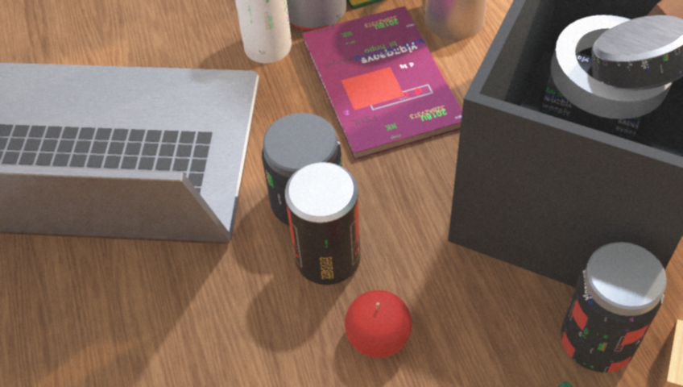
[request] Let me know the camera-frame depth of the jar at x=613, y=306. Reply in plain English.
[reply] The jar at x=613, y=306 sits 0.725 m from the camera.
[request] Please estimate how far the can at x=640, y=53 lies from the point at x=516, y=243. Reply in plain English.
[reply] The distance from the can at x=640, y=53 to the point at x=516, y=243 is 0.212 m.
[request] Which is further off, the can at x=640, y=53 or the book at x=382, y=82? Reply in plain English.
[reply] Of the can at x=640, y=53 and the book at x=382, y=82, the more distant from the viewpoint is the book.
